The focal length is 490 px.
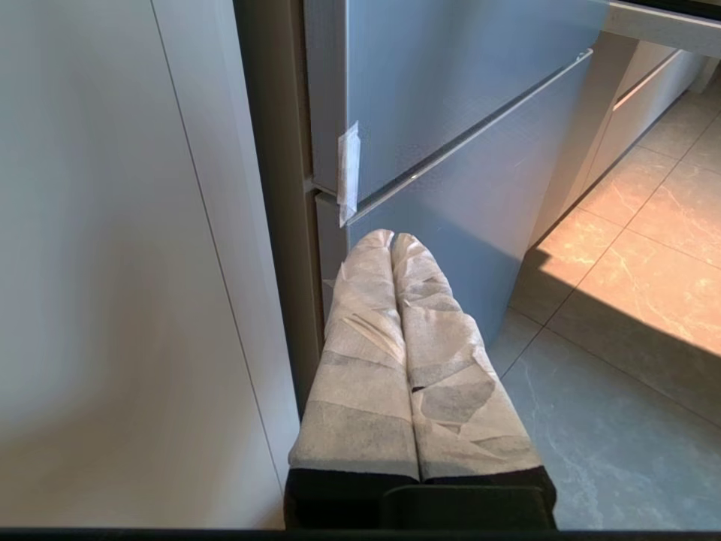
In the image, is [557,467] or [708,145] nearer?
[557,467]

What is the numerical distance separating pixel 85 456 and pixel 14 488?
0.210 feet

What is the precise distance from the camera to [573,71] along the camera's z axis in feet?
2.664

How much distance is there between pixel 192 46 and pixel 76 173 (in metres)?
0.128

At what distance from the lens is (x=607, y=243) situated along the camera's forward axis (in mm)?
1726

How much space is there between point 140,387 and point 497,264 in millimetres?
728

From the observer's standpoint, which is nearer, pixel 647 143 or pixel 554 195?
pixel 554 195

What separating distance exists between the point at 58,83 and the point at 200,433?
0.467 m

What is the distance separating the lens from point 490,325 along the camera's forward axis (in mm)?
1230

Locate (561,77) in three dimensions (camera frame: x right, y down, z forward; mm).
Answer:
(313, -303, 786)

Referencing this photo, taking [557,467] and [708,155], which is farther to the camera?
[708,155]

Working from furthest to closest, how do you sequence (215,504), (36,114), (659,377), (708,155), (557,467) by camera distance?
(708,155) > (659,377) > (557,467) > (215,504) > (36,114)

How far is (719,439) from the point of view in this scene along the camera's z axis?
1.192m

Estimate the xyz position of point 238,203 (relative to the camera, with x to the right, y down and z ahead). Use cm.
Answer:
(-12.4, -6.8, 49.2)

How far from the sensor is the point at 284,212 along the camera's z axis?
1.855 feet

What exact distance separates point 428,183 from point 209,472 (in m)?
0.510

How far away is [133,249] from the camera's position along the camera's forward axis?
16.50 inches

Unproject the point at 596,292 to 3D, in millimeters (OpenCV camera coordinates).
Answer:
(727, 68, 1548)

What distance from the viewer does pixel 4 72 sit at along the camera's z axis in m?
0.287

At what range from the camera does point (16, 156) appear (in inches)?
12.35

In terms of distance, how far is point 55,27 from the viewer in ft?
0.972

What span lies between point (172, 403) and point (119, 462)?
84mm

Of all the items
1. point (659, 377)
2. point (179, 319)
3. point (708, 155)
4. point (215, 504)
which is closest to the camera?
point (179, 319)
